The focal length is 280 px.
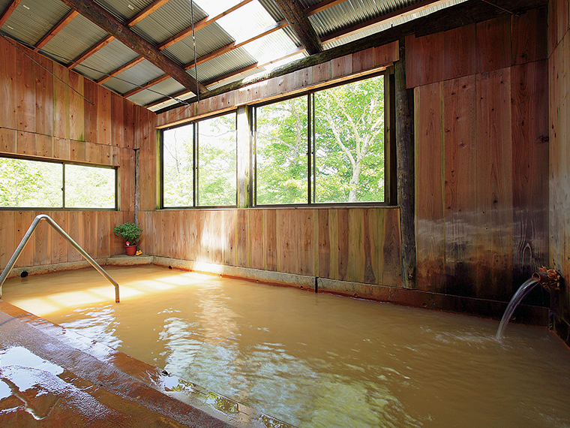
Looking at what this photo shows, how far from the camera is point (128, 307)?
9.52 feet

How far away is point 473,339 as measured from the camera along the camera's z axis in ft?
7.05

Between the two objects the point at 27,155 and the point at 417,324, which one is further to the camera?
the point at 27,155

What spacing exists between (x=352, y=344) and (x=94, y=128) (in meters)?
5.94

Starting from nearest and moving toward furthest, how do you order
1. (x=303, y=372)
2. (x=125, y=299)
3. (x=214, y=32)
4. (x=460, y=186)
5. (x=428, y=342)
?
(x=303, y=372) < (x=428, y=342) < (x=460, y=186) < (x=125, y=299) < (x=214, y=32)

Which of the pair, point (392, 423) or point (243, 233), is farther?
point (243, 233)

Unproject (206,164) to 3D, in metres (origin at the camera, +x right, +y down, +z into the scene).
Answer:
(-1.48, -0.94, 5.28)

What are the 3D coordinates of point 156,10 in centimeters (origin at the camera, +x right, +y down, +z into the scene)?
(-174, -276, 380)

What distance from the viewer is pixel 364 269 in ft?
10.6

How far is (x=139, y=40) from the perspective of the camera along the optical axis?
423 centimetres

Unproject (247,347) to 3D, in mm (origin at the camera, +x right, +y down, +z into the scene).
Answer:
(-273, 959, 2018)

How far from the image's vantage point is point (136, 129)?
5.98 metres

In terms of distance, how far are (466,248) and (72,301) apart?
13.8 feet

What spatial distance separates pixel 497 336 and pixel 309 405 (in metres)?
1.74

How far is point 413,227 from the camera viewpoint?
9.73ft

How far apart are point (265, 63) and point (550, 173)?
374cm

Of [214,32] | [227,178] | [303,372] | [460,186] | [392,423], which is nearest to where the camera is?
[392,423]

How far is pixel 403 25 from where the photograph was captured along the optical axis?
303 cm

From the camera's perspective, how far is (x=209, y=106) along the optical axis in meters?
4.83

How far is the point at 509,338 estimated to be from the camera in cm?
217

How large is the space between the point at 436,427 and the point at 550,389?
0.82 m

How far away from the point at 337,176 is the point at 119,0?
3.76 m

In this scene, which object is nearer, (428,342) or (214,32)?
(428,342)
